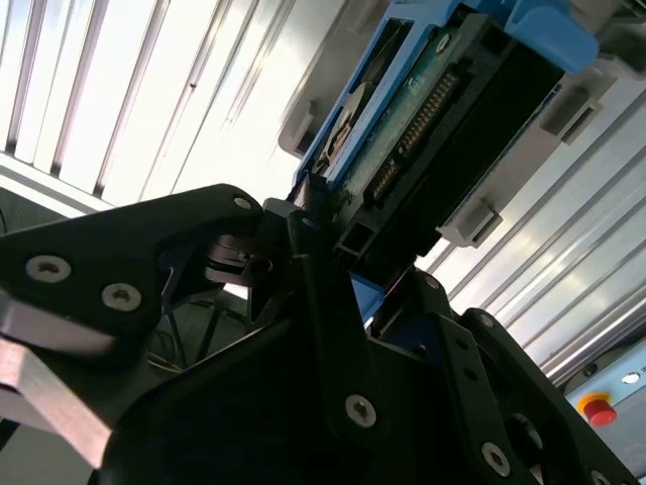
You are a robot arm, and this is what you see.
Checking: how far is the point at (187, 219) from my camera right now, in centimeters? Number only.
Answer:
9.3
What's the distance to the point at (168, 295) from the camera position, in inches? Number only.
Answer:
3.7
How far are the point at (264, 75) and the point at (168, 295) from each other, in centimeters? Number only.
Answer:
26.9
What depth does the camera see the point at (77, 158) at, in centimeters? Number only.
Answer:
35.9
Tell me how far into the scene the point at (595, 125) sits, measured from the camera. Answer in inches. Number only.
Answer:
13.2
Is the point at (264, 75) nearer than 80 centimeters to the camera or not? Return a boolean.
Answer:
true
